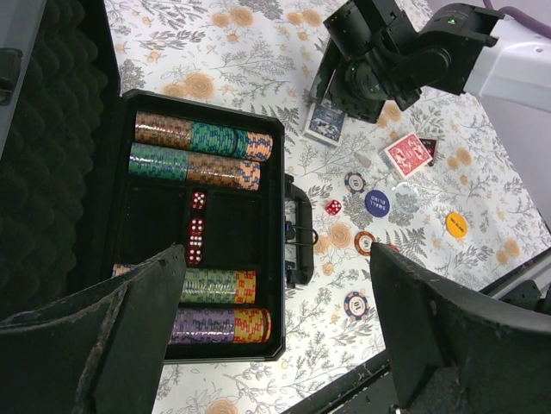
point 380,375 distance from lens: 47.9 cm
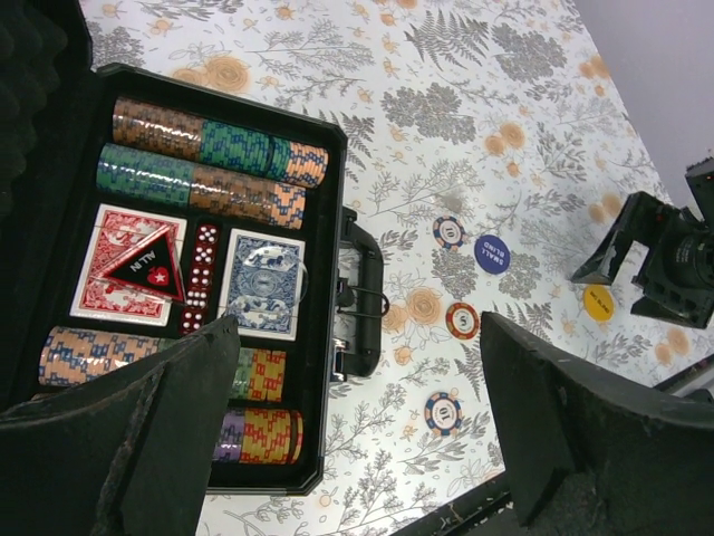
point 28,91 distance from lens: 28.3 cm
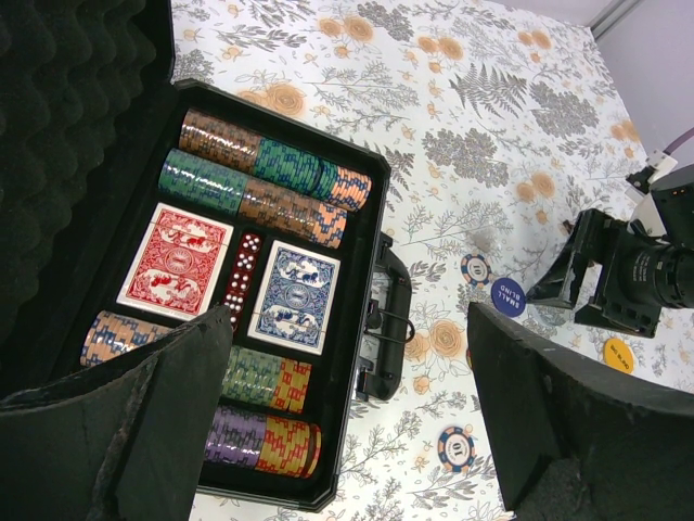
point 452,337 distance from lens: 44.9 cm
